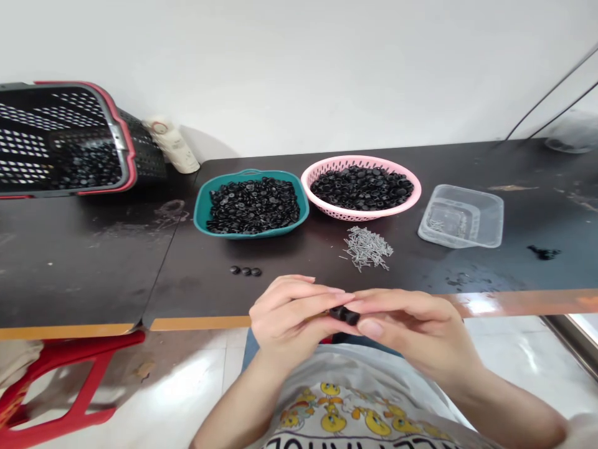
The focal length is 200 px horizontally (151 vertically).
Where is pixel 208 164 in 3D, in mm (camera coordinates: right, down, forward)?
(-287, -248, 595)

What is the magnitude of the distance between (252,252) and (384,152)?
586 millimetres

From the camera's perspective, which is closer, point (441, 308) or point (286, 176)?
point (441, 308)

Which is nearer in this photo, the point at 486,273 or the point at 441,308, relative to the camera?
the point at 441,308

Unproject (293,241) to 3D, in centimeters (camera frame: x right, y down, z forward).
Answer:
(-1.4, 4.7, 42.0)

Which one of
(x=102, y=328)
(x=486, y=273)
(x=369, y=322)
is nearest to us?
(x=369, y=322)

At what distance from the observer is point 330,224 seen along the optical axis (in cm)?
44.8

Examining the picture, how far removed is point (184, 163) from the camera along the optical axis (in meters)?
0.524

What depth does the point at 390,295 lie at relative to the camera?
0.515 feet

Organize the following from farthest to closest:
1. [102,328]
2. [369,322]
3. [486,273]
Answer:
[486,273]
[102,328]
[369,322]

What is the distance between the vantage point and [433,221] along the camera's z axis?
1.483 feet

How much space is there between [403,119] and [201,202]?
694 mm

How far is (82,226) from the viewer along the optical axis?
43.8 cm

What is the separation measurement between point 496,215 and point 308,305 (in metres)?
0.444

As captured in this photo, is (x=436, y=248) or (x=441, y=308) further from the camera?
(x=436, y=248)

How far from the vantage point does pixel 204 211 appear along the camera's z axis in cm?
38.1

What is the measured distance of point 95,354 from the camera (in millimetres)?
666

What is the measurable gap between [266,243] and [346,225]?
0.183 meters

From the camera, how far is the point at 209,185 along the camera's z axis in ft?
1.353

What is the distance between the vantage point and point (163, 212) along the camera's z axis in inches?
18.19

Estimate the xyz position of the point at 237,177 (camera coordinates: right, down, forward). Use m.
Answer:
(-0.142, -0.142, 0.436)

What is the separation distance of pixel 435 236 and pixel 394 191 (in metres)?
0.142

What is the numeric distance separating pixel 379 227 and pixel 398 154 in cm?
39.8
